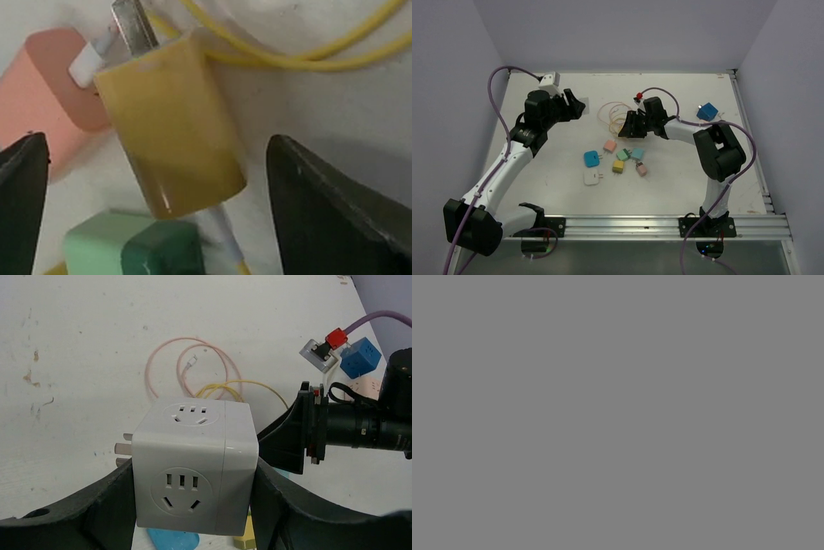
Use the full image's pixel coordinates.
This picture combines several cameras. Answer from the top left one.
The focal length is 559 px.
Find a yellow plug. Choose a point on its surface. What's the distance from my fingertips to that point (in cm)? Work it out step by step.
Where the fingertips would meet: at (155, 148), depth ~ 14.9 cm
Yellow plug: at (172, 122), depth ~ 13.7 cm
Ahead = object depth - fingertip depth = 13.7 - 14.9 = -1.2 cm
Right of the fingertips ~ 0.4 cm
Down from the fingertips ~ -0.8 cm
Straight-line distance = sqrt(ahead**2 + right**2 + down**2) = sqrt((-1.2)**2 + 0.4**2 + (-0.8)**2) = 1.5 cm
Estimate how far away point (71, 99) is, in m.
0.183
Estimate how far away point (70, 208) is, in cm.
23.2
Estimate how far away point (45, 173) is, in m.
0.147
